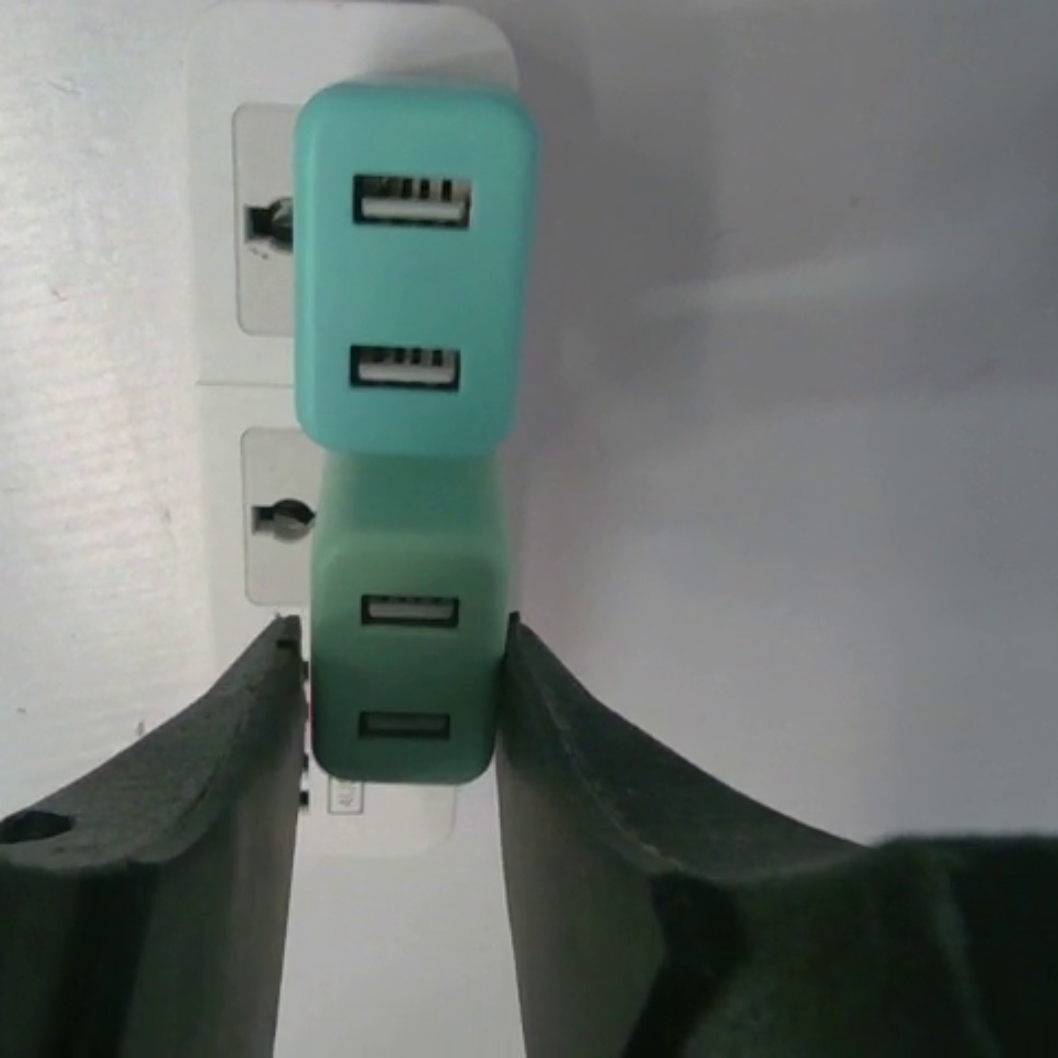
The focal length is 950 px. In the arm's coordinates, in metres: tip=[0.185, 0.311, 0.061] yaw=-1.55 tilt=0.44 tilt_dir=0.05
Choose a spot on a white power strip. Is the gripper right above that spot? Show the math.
White power strip: pixel (276, 49)
Where the gripper would land: (401, 637)
Error right in the picture ~ -0.021 m
Error up in the picture ~ 0.083 m
Picture right, in the arm's axes = (cos(yaw), sin(yaw)) = (cos(-1.55), sin(-1.55)) = (0.021, -1.000)
Picture up, in the arm's axes = (-sin(yaw), cos(yaw)) = (1.000, 0.021)
Move = error right * picture right + error up * picture up = -0.021 * (0.021, -1.000) + 0.083 * (1.000, 0.021) = (0.083, 0.023) m
New position = tip + move = (0.185, 0.311) + (0.083, 0.023) = (0.268, 0.334) m
Length of the move = sqrt(0.083**2 + 0.023**2) = 0.086 m
Lined up (within 0.02 m)? 0.086 >= 0.02, so no
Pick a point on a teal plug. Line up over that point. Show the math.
Teal plug: pixel (413, 512)
Where the gripper would land: (401, 637)
Error right in the picture ~ 0.003 m
Error up in the picture ~ 0.029 m
Picture right, in the arm's axes = (cos(yaw), sin(yaw)) = (cos(-1.55), sin(-1.55)) = (0.021, -1.000)
Picture up, in the arm's axes = (-sin(yaw), cos(yaw)) = (1.000, 0.021)
Move = error right * picture right + error up * picture up = 0.003 * (0.021, -1.000) + 0.029 * (1.000, 0.021) = (0.029, -0.002) m
New position = tip + move = (0.185, 0.311) + (0.029, -0.002) = (0.214, 0.309) m
Length of the move = sqrt(0.029**2 + (-0.002)**2) = 0.029 m
Lined up before moving (within 0.02 m)? 0.029 >= 0.02, so no
